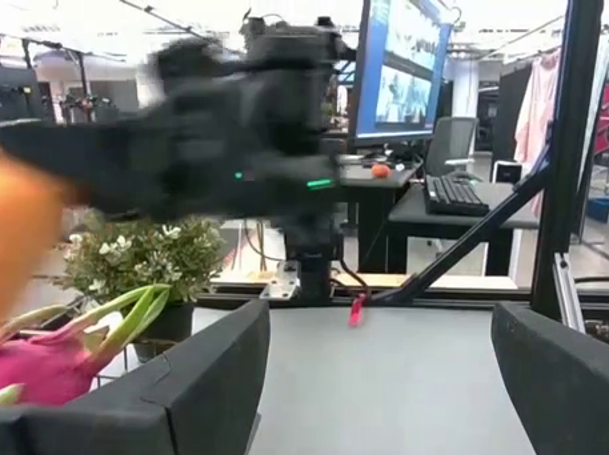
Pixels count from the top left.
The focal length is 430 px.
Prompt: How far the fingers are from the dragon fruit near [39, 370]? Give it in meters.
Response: Distance is 0.283 meters.

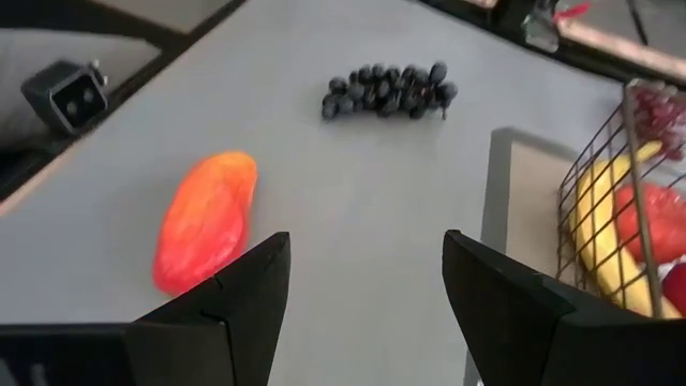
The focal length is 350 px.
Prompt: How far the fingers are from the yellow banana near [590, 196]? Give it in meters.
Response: Distance is 0.281 meters.

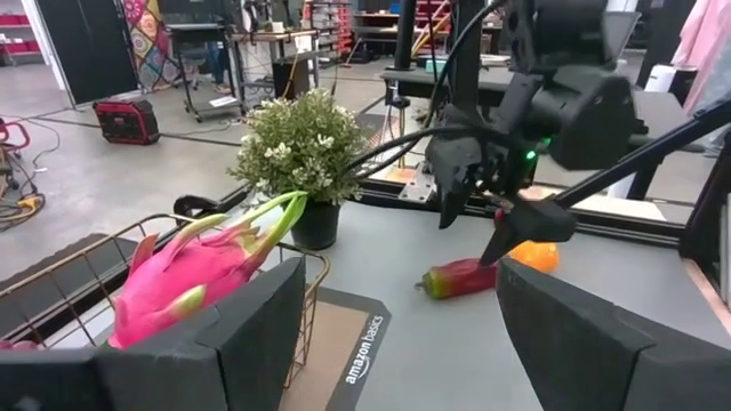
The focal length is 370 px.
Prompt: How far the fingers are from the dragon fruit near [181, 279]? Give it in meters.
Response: Distance is 0.223 meters.

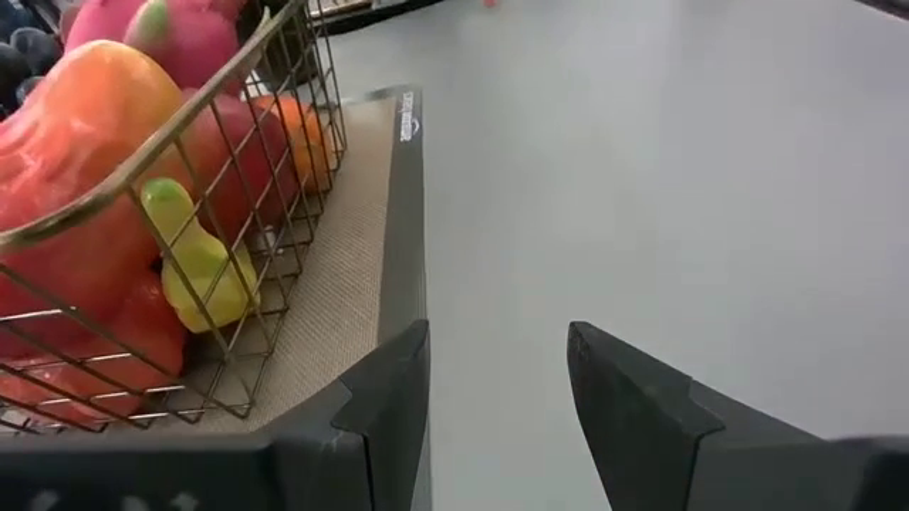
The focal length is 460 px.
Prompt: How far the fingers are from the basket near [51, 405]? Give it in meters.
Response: Distance is 0.183 meters.

